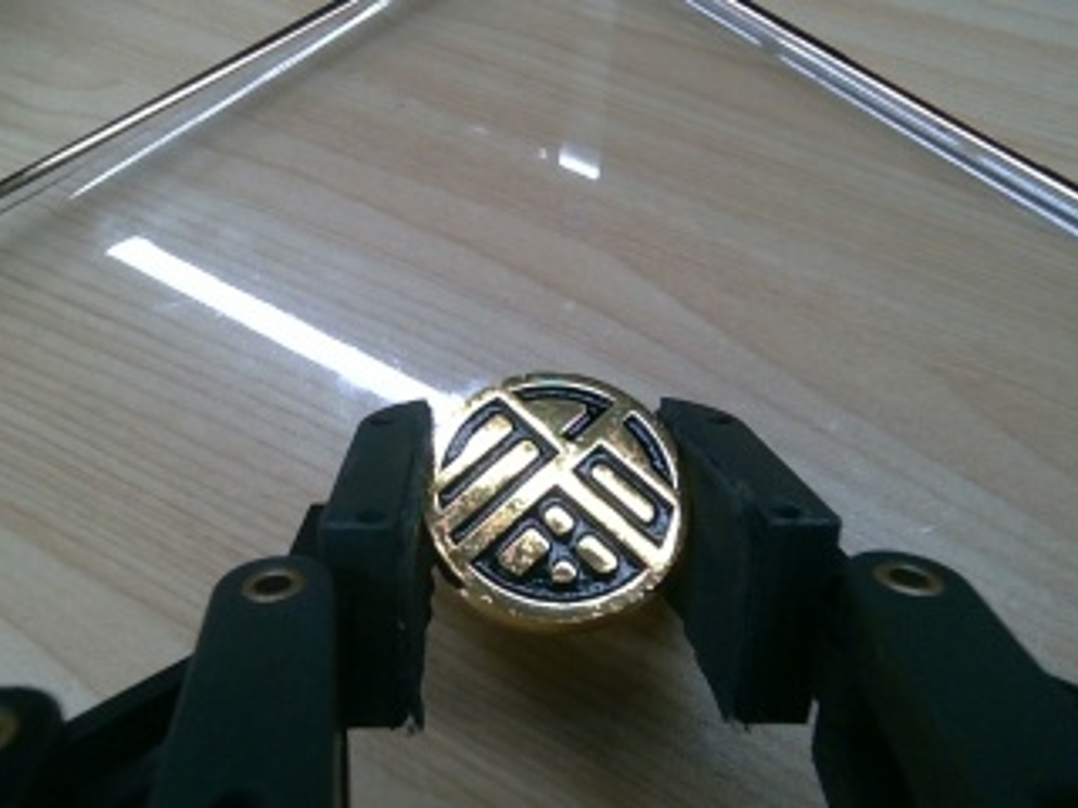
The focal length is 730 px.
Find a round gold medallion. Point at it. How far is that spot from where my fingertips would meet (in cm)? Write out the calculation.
Where the fingertips would meet: pixel (538, 460), depth ≈ 11.2 cm
Round gold medallion: pixel (554, 493), depth ≈ 8.9 cm
Forward = object depth − fingertip depth = 8.9 − 11.2 = -2.3 cm
Right of the fingertips ≈ 0.0 cm
Down from the fingertips ≈ 0.2 cm
Total distance = √(forward² + right² + down²) = √((-2.3)² + 0.0² + 0.2²) = 2.3 cm
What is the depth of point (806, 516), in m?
0.071
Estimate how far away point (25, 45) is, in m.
0.183
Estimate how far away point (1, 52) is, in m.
0.183
